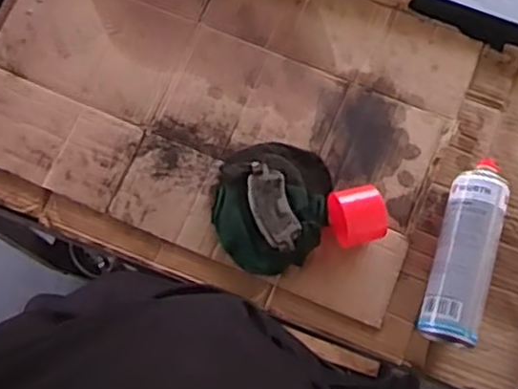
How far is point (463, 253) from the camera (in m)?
0.768
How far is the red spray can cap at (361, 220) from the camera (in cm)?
79.7
